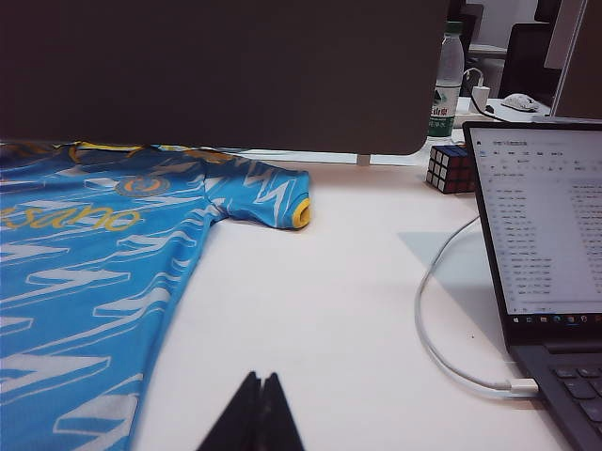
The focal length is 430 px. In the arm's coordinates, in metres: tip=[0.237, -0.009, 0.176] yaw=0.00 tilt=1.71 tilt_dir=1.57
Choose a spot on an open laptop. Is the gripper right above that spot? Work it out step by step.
Open laptop: at (546, 236)
Going straight down, the gripper lands: below the image
Gap right in the image ≈ 0.210 m
Gap up in the image ≈ 0.258 m
Image right, in the arm's axes = (cos(yaw), sin(yaw)) = (cos(0.00), sin(0.00)) = (1.000, 0.000)
Image up, in the arm's axes = (-sin(yaw), cos(yaw)) = (0.000, 1.000)
Move = gap right · image right + gap up · image up = 0.210 · (1.000, 0.000) + 0.258 · (0.000, 1.000) = (0.210, 0.258) m
Target = tip + move = (0.237, -0.009) + (0.210, 0.258) = (0.447, 0.249) m
Distance to move = √(0.210² + 0.258²) = 0.333 m
Lined up (within 0.02 m)? 0.333 ≥ 0.02, so no
